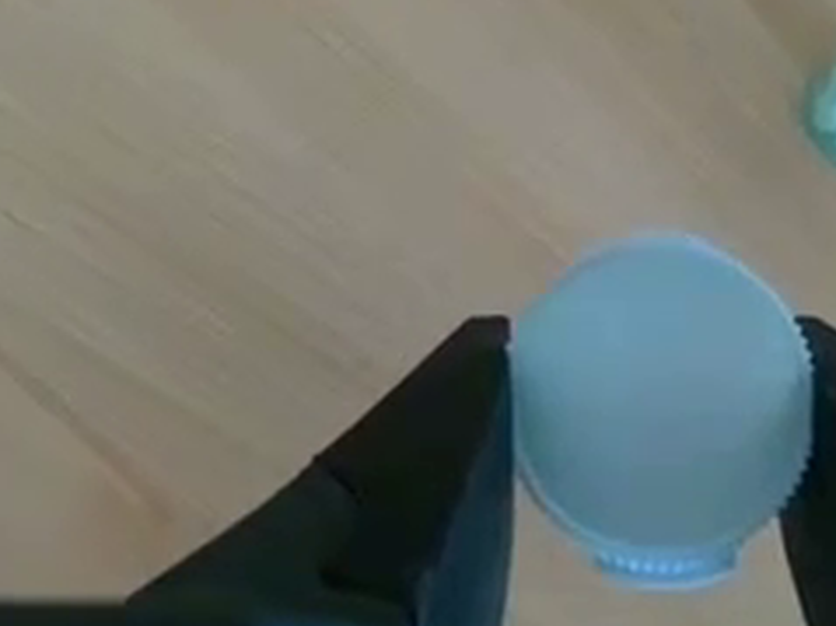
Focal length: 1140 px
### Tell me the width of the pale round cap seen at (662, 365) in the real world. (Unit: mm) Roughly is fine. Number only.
26

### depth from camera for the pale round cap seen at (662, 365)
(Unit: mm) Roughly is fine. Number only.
97

